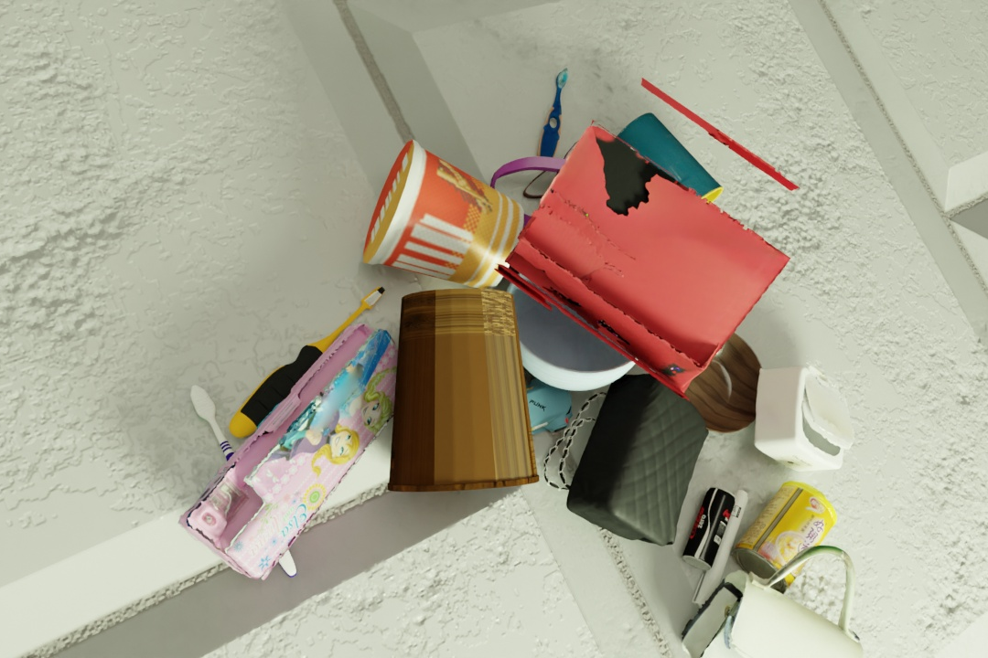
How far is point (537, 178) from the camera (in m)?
0.924
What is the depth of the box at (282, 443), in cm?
72.0
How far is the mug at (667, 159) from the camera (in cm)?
96.1
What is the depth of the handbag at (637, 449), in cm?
84.2
